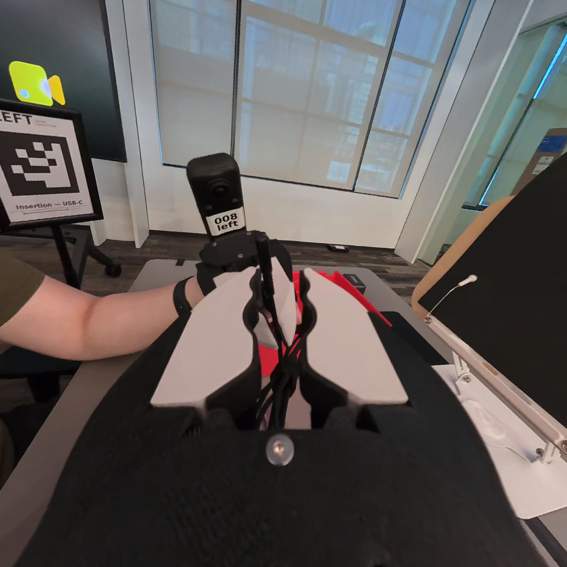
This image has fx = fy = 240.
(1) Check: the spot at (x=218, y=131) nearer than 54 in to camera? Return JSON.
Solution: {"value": false}
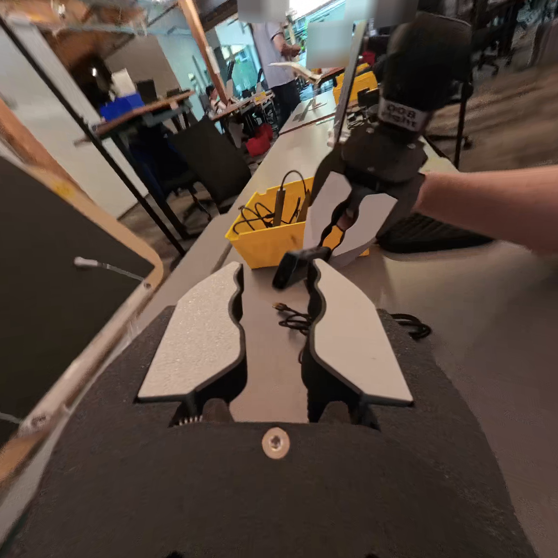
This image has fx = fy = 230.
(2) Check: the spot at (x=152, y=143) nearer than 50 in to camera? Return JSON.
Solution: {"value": false}
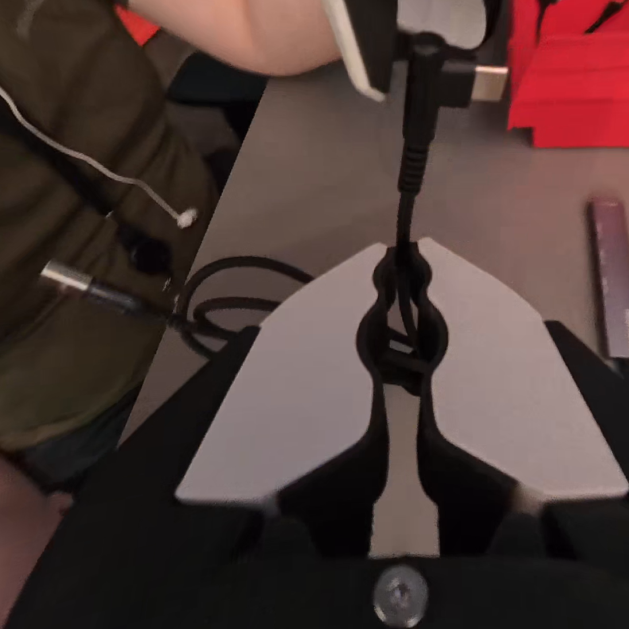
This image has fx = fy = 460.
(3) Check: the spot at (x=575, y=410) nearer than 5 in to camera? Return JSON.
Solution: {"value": true}
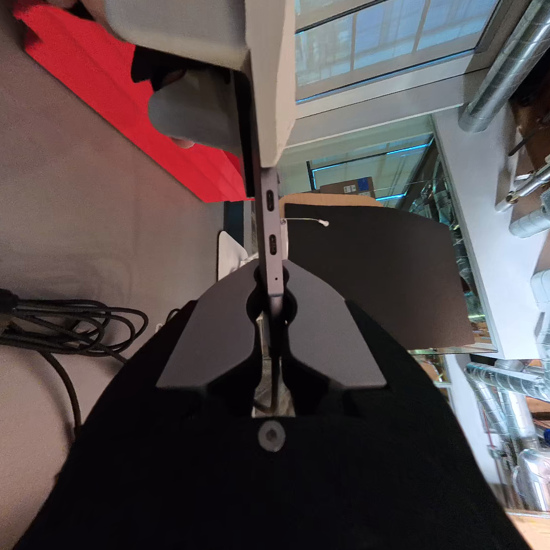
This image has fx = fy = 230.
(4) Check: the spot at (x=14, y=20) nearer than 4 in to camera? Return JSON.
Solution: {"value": false}
